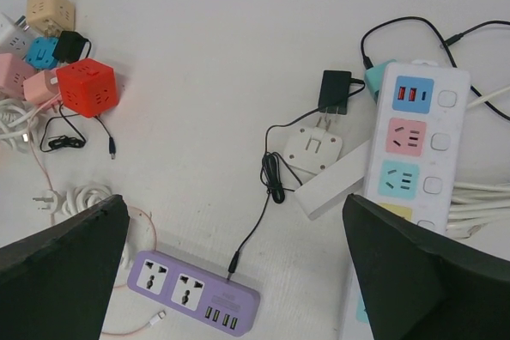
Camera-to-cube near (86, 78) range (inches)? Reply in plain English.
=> Maybe 19.8 inches.
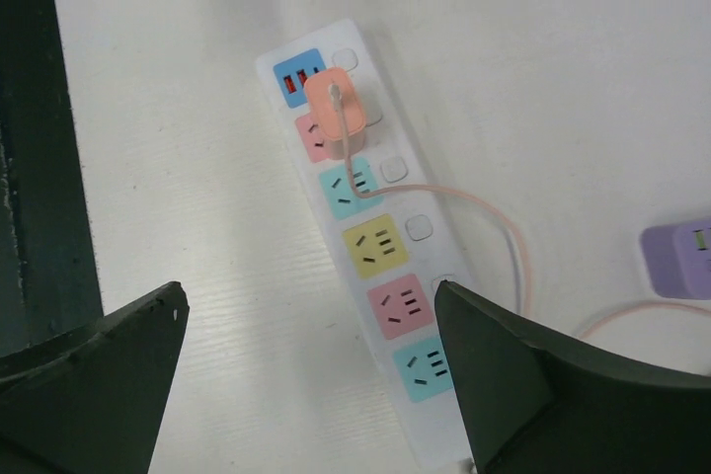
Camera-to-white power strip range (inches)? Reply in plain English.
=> Maybe 10.6 inches.
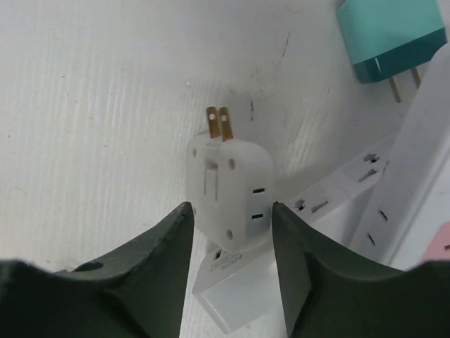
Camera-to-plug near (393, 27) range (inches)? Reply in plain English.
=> Maybe 6.0 inches.
